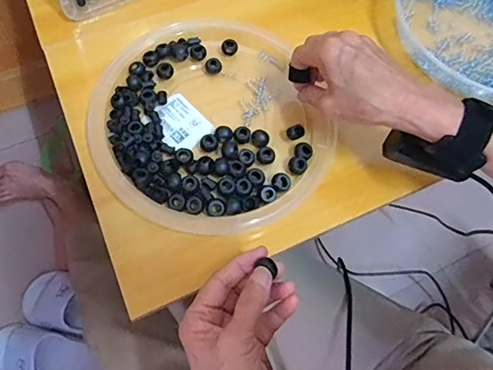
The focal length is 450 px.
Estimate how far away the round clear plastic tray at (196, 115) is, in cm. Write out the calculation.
Edge pixels: (85, 125), (336, 126)
Real size: about 25.3 cm
Size in pixels = sqrt((336 - 85)^2 + (126 - 125)^2) = 251 px
Depth = focal length * real size / size in pixels = 450 * 25.3 / 251 = 45.4 cm
